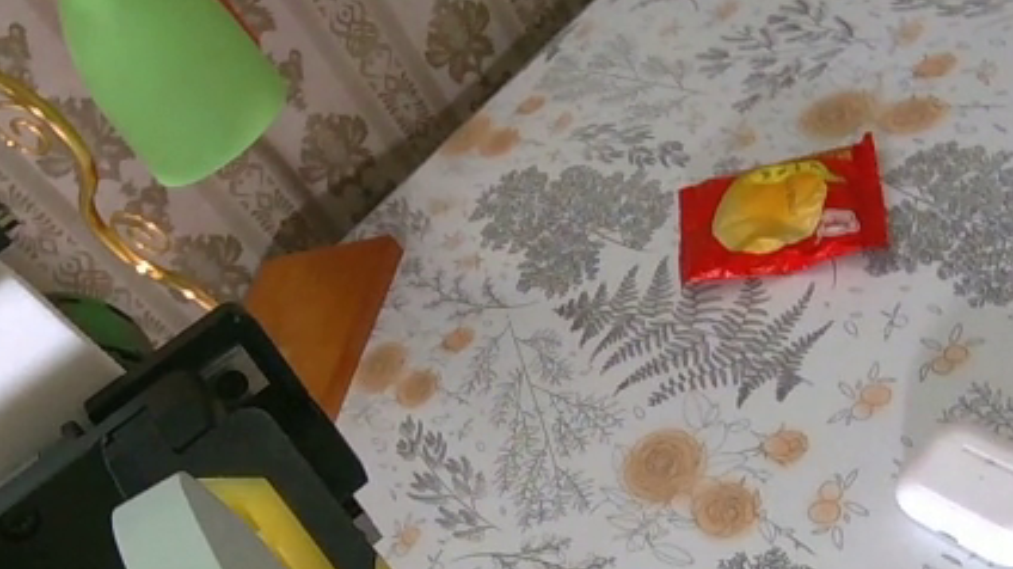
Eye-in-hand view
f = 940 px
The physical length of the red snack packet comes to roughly 101 millimeters.
